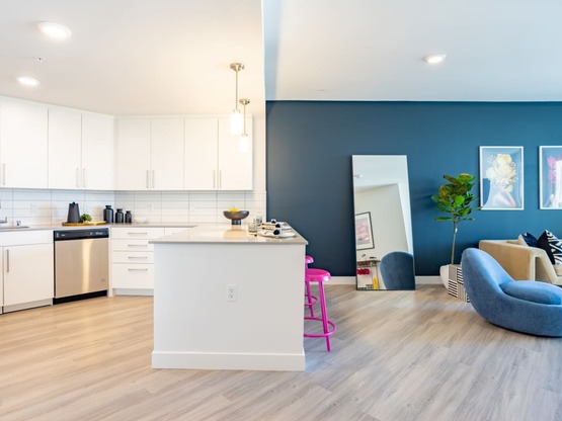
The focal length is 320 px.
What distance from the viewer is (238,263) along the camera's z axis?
2232 mm

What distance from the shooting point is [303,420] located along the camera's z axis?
171 cm

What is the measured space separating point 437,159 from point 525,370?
3148 mm

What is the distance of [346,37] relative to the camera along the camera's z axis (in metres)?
2.91

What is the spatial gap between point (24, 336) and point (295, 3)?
3.57 m

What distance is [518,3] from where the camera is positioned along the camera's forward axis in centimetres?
252

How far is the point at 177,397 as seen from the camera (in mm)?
1890

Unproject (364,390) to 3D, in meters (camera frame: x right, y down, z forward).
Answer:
(0.52, 1.12, 2.03)

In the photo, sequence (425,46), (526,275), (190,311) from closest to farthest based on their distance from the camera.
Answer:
(190,311)
(425,46)
(526,275)

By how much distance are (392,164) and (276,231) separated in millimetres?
2945

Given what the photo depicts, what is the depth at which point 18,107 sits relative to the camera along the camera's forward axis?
3.56 meters

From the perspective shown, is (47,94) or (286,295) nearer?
(286,295)

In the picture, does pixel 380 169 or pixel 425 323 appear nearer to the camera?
pixel 425 323

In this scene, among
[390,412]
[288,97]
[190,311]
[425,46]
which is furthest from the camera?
[288,97]

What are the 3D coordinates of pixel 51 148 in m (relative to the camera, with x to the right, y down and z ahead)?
(-2.83, -0.77, 3.81)

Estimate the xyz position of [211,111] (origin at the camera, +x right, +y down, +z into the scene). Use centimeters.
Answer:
(-94, -132, 425)

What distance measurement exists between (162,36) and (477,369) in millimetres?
3299

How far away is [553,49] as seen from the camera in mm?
3267

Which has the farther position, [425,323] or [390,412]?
[425,323]

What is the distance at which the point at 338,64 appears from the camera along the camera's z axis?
3467 millimetres

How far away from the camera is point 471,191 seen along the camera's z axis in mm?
4797

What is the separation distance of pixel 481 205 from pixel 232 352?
166 inches

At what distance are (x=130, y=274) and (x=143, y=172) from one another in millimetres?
1395
